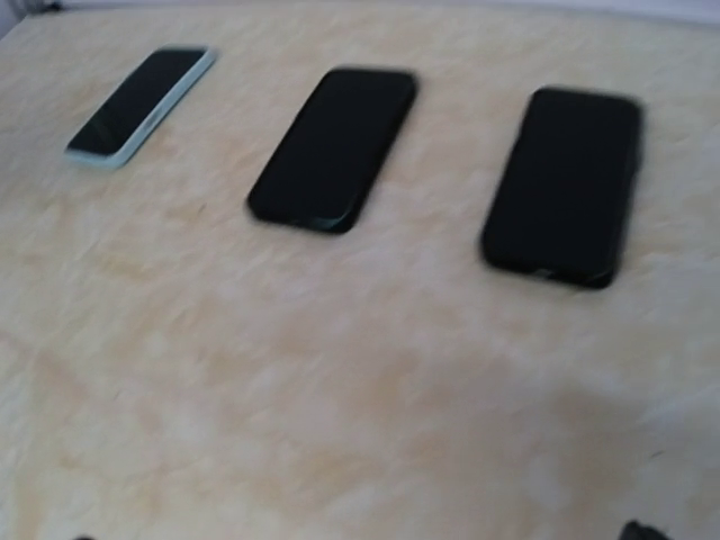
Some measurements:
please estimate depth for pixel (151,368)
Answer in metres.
0.320 m
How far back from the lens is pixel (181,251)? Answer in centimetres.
36.9 cm
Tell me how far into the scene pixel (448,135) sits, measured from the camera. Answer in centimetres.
37.8 cm
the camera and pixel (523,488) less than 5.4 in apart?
no
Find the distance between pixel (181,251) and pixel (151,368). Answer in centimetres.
8.5 cm
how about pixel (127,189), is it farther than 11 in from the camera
yes
